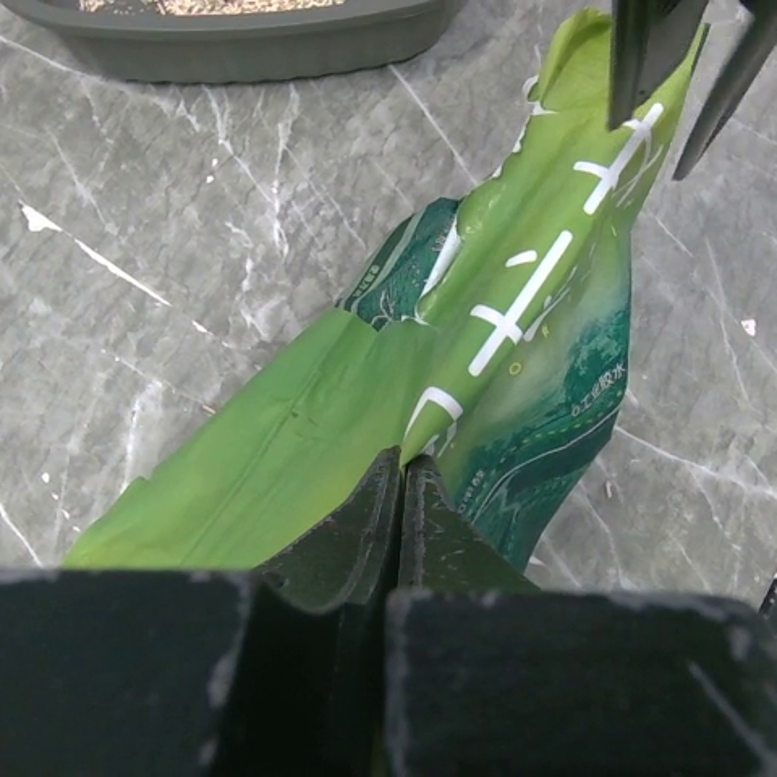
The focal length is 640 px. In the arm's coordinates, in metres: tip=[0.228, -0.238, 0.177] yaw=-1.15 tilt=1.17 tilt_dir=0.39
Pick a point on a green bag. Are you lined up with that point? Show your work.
Green bag: pixel (475, 348)
Where the gripper would land if lowered straight down: (398, 524)
Error right in the picture ≈ 0.015 m
Error up in the picture ≈ 0.029 m
Picture right, in the arm's axes = (cos(yaw), sin(yaw)) = (cos(-1.15), sin(-1.15)) = (0.408, -0.913)
Picture up, in the arm's axes = (-sin(yaw), cos(yaw)) = (0.913, 0.408)
Move = error right × picture right + error up × picture up = 0.015 × (0.408, -0.913) + 0.029 × (0.913, 0.408) = (0.033, -0.002) m
New position = tip + move = (0.228, -0.238) + (0.033, -0.002) = (0.261, -0.240) m
Length of the move = √(0.033² + (-0.002)²) = 0.033 m
Lined up (within 0.02 m)? 0.033 ≥ 0.02, so no
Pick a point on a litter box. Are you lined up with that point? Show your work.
Litter box: pixel (125, 39)
Where the gripper would land if lowered straight down: (398, 524)
Error right in the picture ≈ -0.137 m
Error up in the picture ≈ 0.219 m
Picture right, in the arm's axes = (cos(yaw), sin(yaw)) = (cos(-1.15), sin(-1.15)) = (0.408, -0.913)
Picture up, in the arm's axes = (-sin(yaw), cos(yaw)) = (0.913, 0.408)
Move = error right × picture right + error up × picture up = -0.137 × (0.408, -0.913) + 0.219 × (0.913, 0.408) = (0.144, 0.214) m
New position = tip + move = (0.228, -0.238) + (0.144, 0.214) = (0.372, -0.024) m
Length of the move = √(0.144² + 0.214²) = 0.258 m
Lined up (within 0.02 m)? 0.258 ≥ 0.02, so no
